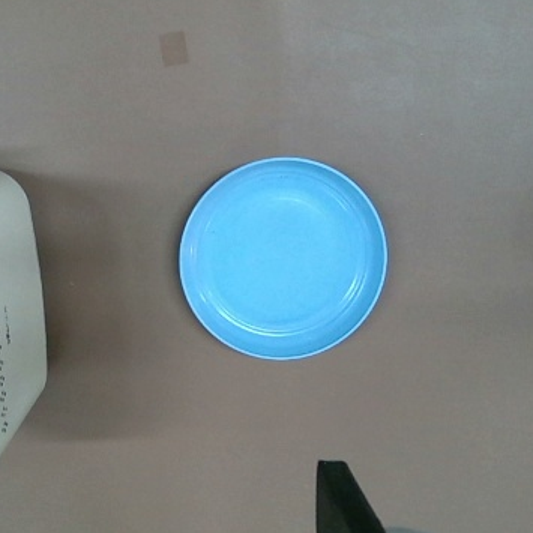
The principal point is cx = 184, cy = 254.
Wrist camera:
In inches, what is the displacement from the camera's optical center to the toaster? Use the axes x right, y down, z forward. (-5.8, 1.2, 18.4)
